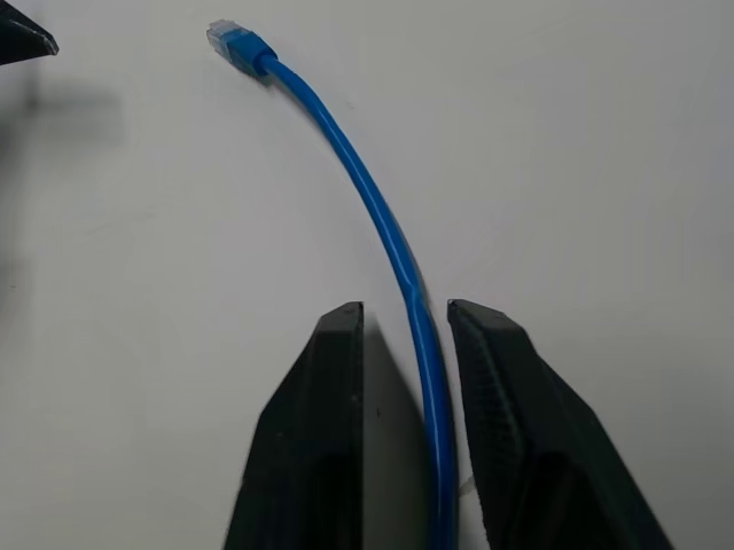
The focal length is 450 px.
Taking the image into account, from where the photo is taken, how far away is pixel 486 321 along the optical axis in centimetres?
8.0

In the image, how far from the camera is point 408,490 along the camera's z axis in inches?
3.46

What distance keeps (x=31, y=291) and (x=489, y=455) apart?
0.129 meters

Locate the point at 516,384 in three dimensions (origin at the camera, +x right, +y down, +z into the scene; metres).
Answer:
(0.023, 0.016, 0.067)

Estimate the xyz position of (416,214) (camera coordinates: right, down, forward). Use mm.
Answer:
(14, -15, 115)

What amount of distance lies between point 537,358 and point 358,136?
8.4 centimetres

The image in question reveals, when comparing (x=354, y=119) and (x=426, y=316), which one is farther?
(x=354, y=119)

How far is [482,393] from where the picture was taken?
7.5 cm

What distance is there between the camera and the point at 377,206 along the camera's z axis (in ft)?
0.364

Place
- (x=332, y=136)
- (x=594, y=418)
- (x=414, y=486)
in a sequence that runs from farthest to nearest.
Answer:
1. (x=332, y=136)
2. (x=414, y=486)
3. (x=594, y=418)

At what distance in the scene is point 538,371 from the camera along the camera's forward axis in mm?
69

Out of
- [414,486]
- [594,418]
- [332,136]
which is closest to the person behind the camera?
[594,418]

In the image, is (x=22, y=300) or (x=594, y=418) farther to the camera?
(x=22, y=300)

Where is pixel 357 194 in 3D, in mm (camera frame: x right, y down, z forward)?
(-1, -22, 123)

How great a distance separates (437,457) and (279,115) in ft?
0.363

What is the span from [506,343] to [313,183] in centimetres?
7.4

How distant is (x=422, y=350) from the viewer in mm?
92

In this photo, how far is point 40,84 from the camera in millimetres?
170

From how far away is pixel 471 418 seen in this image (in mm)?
78

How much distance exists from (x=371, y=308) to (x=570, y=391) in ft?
0.163

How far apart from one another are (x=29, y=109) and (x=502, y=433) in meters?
0.194

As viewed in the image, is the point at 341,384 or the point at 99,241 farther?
the point at 99,241

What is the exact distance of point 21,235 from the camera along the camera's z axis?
0.138 metres
